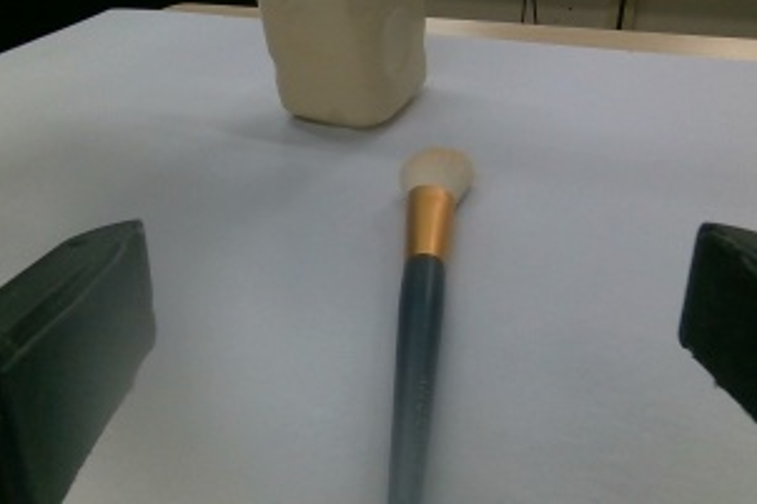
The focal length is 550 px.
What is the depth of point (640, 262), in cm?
22.1
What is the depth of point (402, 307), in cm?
20.2
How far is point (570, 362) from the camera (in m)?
0.186
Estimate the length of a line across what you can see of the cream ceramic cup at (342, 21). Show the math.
Real span ≈ 9.5 cm
Edge pixels: (265, 28), (422, 15)
Span in pixels = √((422 − 265)² + (28 − 15)²) = 158 px
